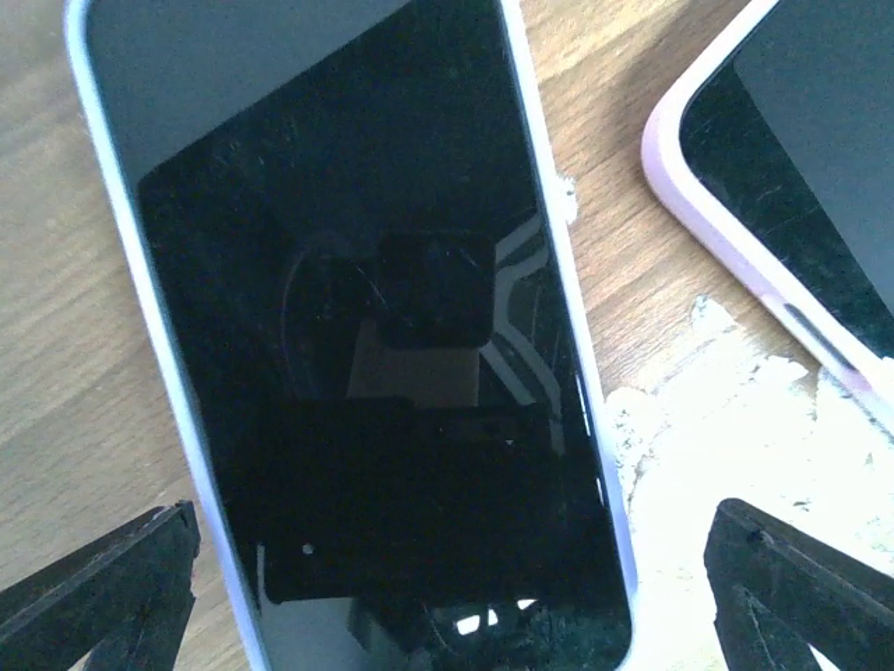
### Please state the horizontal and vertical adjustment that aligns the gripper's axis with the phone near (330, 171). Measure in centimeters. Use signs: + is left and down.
[2.2, -5.7]

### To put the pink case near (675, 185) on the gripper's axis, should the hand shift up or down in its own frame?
up

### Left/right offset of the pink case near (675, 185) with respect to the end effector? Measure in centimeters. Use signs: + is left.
-4.1

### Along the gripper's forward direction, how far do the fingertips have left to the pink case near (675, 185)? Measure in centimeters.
2.9

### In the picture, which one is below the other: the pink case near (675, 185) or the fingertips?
the fingertips

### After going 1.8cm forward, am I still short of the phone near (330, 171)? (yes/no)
yes

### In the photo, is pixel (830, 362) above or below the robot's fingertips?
above

